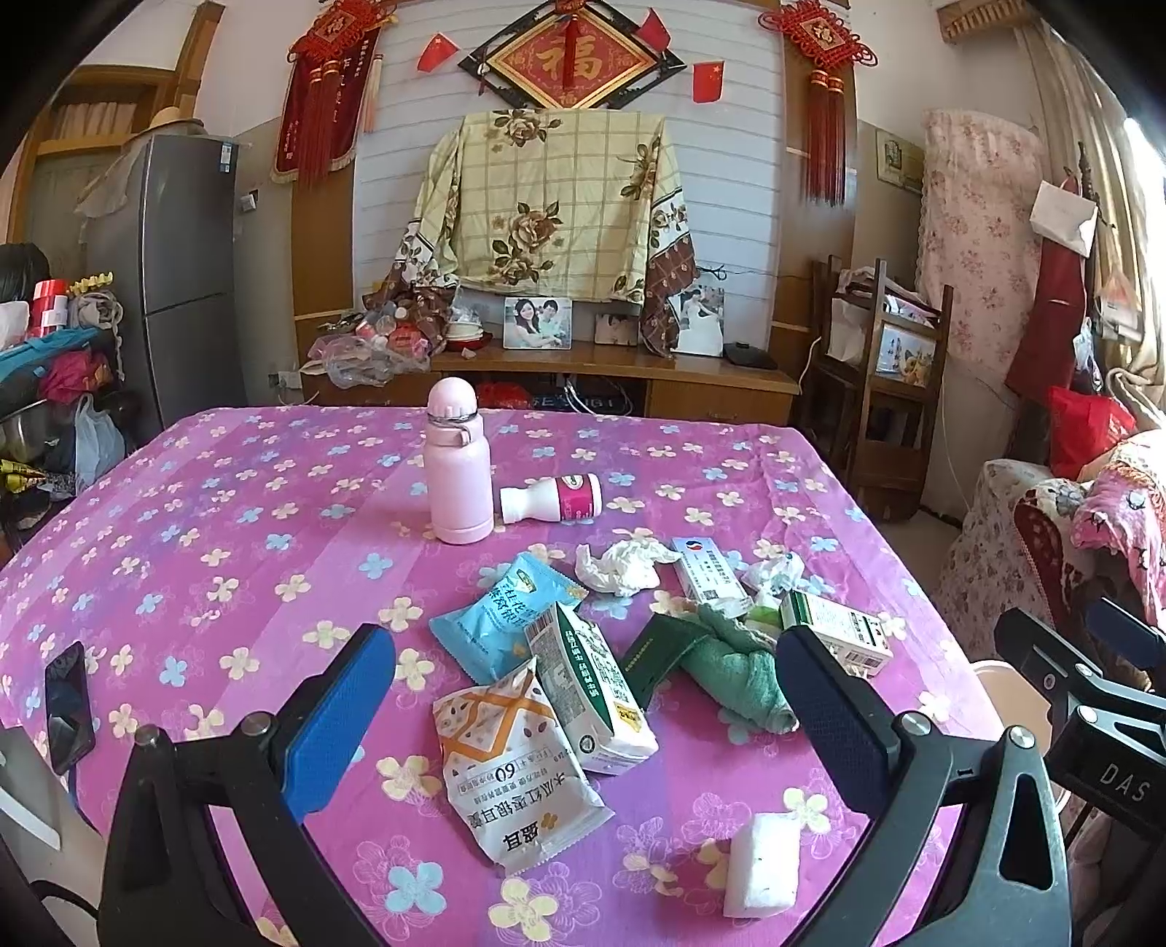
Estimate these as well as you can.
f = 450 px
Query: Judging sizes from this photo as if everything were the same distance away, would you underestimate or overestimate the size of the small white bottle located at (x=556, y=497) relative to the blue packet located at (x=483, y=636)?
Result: Underestimate
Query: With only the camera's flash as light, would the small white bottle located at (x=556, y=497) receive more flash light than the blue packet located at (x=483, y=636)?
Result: No
